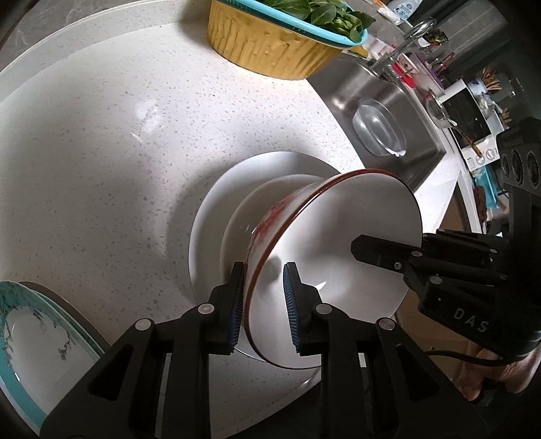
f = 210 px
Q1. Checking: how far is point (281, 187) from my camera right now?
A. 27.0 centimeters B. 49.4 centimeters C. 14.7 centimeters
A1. C.

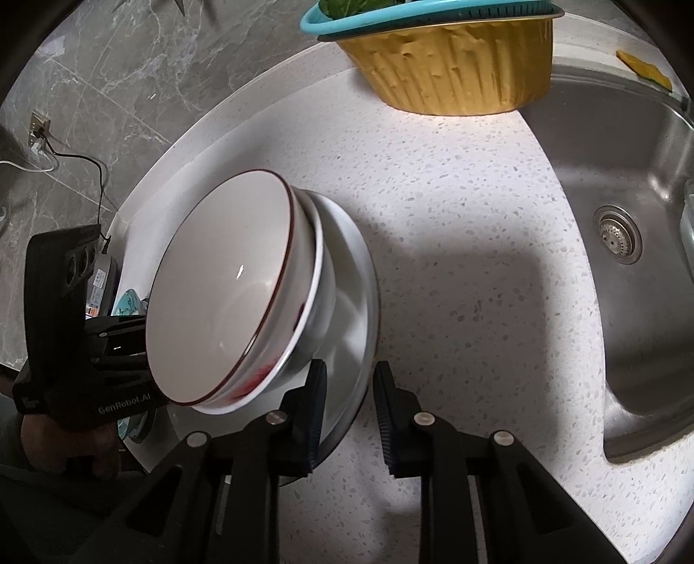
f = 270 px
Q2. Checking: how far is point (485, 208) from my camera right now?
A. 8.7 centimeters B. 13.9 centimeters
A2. B.

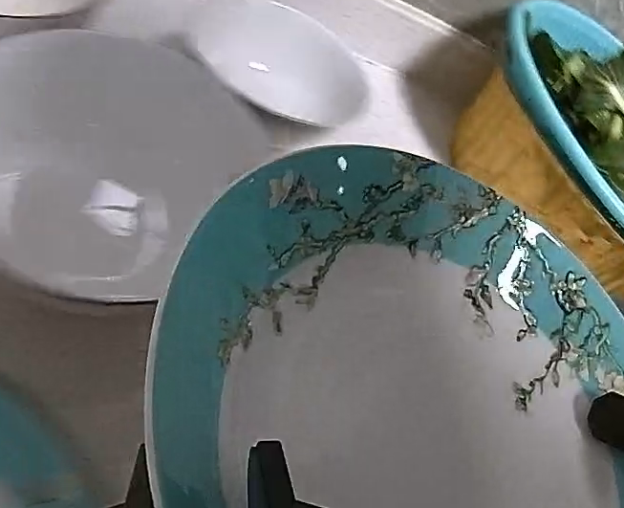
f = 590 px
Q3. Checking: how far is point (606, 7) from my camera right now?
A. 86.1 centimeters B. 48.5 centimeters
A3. B.

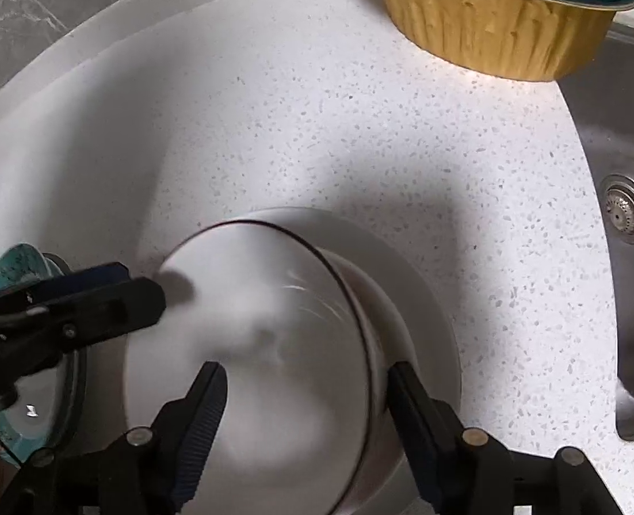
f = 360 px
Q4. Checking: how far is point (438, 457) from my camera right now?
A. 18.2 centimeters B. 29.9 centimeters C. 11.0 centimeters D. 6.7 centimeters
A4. D.

